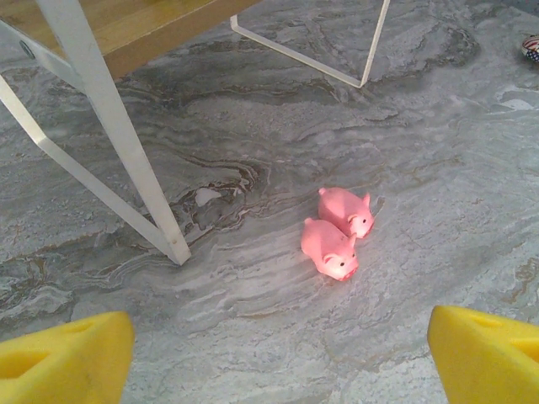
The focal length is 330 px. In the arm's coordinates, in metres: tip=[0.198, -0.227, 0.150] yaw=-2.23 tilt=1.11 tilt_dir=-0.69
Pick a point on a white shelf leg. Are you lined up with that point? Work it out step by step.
White shelf leg: at (64, 16)
Going straight down, the gripper lands at: (267, 397)
Error right in the picture ~ -0.070 m
Error up in the picture ~ 0.080 m
Picture right, in the arm's axes = (cos(yaw), sin(yaw)) = (cos(-2.23), sin(-2.23)) = (-0.612, -0.790)
Picture up, in the arm's axes = (-sin(yaw), cos(yaw)) = (0.790, -0.612)
Move = error right * picture right + error up * picture up = -0.070 * (-0.612, -0.790) + 0.080 * (0.790, -0.612) = (0.106, 0.006) m
New position = tip + move = (0.198, -0.227) + (0.106, 0.006) = (0.304, -0.221) m
Length of the move = sqrt(0.106**2 + 0.006**2) = 0.106 m
Lined up (within 0.02 m)? 0.106 >= 0.02, so no
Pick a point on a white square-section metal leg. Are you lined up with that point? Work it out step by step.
White square-section metal leg: at (322, 67)
Going straight down, the gripper lands at: (267, 397)
Error right in the picture ~ 0.061 m
Error up in the picture ~ 0.347 m
Picture right, in the arm's axes = (cos(yaw), sin(yaw)) = (cos(-2.23), sin(-2.23)) = (-0.612, -0.790)
Picture up, in the arm's axes = (-sin(yaw), cos(yaw)) = (0.790, -0.612)
Move = error right * picture right + error up * picture up = 0.061 * (-0.612, -0.790) + 0.347 * (0.790, -0.612) = (0.237, -0.261) m
New position = tip + move = (0.198, -0.227) + (0.237, -0.261) = (0.435, -0.488) m
Length of the move = sqrt(0.237**2 + (-0.261)**2) = 0.353 m
Lined up (within 0.02 m)? 0.353 >= 0.02, so no
